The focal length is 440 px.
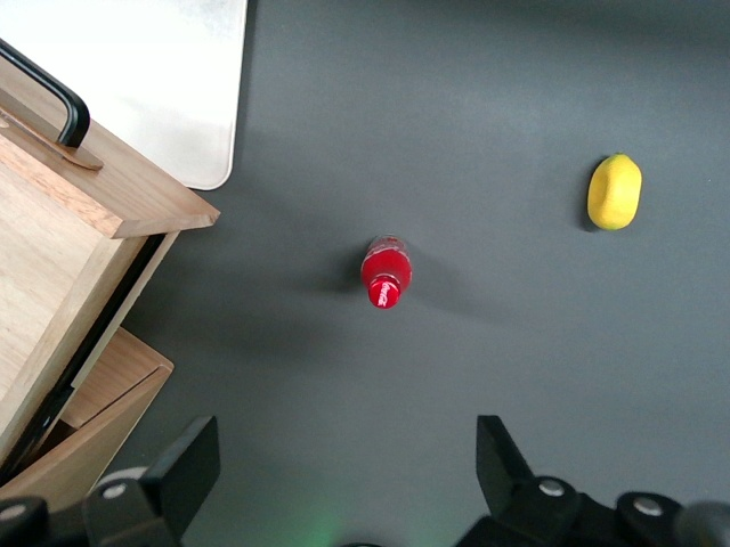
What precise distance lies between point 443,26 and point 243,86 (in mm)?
243

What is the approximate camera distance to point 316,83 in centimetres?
51.9

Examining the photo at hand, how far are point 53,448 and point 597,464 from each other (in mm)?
657

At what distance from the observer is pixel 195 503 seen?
0.123m

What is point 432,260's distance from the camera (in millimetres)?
560

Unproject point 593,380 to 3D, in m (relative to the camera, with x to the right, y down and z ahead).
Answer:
(0.299, 0.142, 0.585)

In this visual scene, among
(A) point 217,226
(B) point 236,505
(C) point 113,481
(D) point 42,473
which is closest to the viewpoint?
(C) point 113,481

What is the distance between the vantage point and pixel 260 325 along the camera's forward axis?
0.594 meters

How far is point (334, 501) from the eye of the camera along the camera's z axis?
0.652 m

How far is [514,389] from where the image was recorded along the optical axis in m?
0.594

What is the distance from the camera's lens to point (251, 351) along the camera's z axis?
0.604m

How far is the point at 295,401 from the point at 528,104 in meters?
0.489

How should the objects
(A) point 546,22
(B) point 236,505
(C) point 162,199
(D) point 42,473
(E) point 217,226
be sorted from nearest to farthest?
1. (C) point 162,199
2. (D) point 42,473
3. (A) point 546,22
4. (E) point 217,226
5. (B) point 236,505

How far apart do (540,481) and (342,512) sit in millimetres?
644

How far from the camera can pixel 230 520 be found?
67.0 centimetres

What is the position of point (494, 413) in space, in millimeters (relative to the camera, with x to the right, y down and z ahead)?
(171, 192, 604)

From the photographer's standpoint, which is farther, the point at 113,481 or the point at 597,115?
the point at 597,115

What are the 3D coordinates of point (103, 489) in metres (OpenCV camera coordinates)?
(-0.062, 0.050, 0.100)

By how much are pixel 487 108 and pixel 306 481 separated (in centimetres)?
56.9

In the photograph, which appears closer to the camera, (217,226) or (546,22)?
(546,22)

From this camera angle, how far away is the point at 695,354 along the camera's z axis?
568 millimetres

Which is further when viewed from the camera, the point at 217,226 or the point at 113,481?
the point at 217,226

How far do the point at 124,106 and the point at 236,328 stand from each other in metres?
0.312
